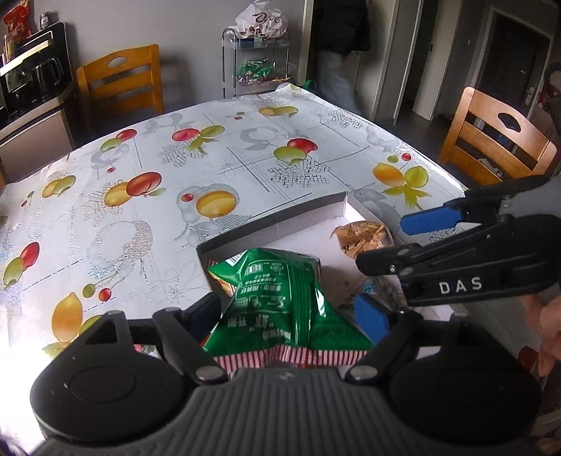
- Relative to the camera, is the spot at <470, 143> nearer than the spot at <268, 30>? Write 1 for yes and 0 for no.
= 1
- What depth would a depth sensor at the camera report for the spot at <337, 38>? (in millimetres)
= 1449
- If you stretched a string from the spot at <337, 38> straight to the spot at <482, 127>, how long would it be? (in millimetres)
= 2377
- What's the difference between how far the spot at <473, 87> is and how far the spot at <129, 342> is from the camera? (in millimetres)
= 2549
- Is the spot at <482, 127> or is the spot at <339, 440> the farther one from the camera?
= spot at <482, 127>
